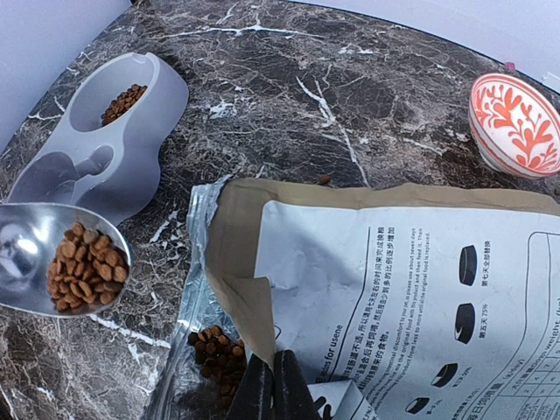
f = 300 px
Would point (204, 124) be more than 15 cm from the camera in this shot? Yes.
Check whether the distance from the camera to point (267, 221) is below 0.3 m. Yes.
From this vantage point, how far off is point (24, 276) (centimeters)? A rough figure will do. 12 cm.
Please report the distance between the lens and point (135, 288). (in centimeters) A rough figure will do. 25 cm.
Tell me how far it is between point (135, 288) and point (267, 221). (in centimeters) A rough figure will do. 17 cm.
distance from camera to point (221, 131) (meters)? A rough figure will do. 0.30 m.
